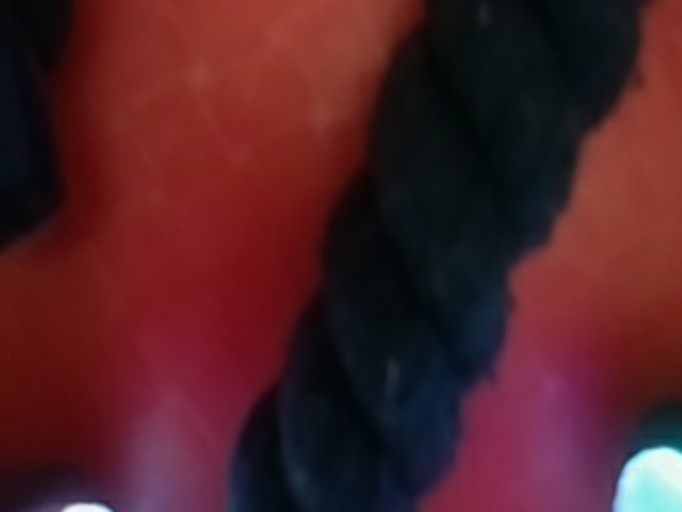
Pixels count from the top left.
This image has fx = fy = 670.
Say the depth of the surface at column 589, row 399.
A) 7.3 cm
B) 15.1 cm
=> A
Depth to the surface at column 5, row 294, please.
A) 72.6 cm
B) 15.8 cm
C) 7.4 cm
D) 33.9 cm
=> C
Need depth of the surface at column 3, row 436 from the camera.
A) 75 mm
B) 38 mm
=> A
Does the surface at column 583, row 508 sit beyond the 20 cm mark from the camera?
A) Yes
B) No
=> B
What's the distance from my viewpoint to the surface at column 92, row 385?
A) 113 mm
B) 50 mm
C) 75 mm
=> C
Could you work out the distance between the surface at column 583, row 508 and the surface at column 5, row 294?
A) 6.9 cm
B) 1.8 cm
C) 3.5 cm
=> A
